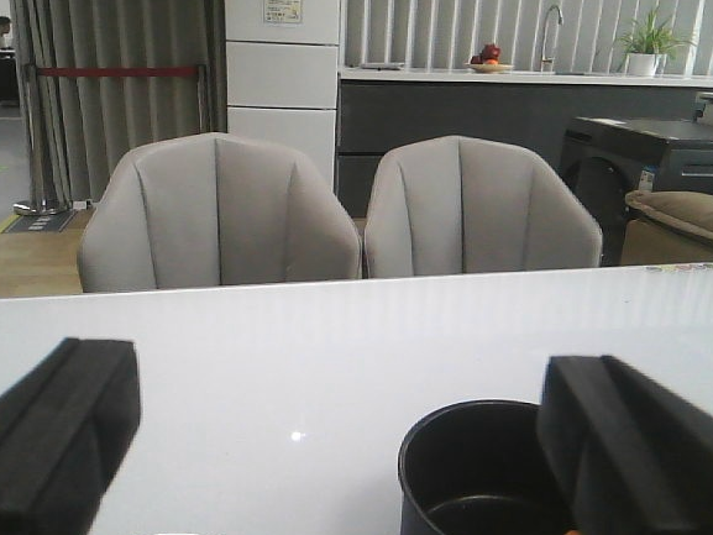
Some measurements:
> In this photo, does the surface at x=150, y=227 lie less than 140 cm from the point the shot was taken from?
Yes
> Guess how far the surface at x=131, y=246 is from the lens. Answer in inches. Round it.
42 in
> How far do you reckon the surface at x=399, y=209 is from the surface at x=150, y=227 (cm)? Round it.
48 cm
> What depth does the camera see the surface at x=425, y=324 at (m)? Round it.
0.81 m
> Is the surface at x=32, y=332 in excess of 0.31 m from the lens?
Yes
